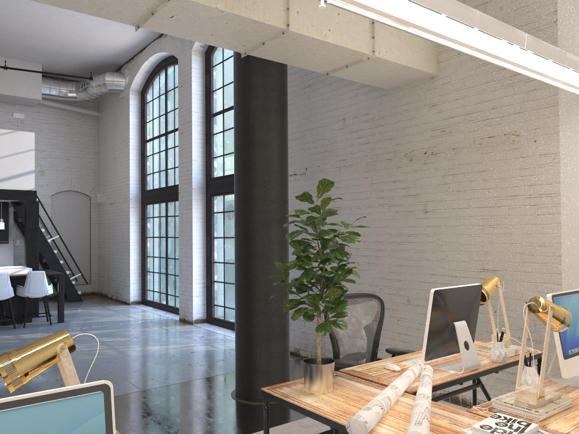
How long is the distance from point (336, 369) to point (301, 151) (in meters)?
3.46

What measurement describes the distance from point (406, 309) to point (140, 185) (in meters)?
7.86

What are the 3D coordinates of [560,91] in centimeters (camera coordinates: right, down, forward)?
(204, -100, 378)

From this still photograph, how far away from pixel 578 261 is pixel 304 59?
264cm

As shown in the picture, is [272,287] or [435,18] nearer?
[435,18]

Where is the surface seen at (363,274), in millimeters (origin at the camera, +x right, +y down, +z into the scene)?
(800, 534, 5392)

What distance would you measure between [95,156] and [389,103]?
32.1 feet

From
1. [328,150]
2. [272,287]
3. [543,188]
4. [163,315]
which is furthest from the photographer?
[163,315]

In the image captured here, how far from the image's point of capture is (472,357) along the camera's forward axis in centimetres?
288

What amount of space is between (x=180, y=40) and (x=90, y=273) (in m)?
6.67

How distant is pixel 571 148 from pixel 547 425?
2.39m

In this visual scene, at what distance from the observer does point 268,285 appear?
15.2 feet

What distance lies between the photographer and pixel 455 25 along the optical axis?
7.28 ft

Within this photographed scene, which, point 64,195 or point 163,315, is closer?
point 163,315

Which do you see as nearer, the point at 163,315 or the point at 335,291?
the point at 335,291

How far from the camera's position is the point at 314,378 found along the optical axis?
249cm

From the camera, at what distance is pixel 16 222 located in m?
11.6

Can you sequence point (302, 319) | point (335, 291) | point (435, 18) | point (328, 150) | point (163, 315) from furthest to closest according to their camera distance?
point (163, 315) → point (302, 319) → point (328, 150) → point (335, 291) → point (435, 18)

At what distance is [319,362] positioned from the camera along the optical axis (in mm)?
2546

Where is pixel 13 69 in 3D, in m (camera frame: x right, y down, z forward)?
(-5.46, -3.07, 9.92)

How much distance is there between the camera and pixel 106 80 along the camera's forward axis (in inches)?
436

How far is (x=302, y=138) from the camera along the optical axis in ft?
20.5

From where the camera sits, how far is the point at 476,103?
4332 mm
